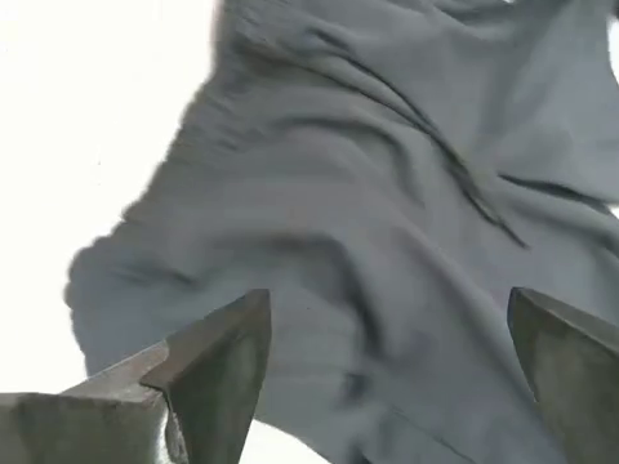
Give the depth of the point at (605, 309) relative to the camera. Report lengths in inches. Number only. 12.1
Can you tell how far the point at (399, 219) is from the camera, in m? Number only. 0.276
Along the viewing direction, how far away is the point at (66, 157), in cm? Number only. 24.5
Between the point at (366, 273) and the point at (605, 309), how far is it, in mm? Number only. 210
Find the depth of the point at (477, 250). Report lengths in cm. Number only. 29.8
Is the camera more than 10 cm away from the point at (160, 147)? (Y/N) Y
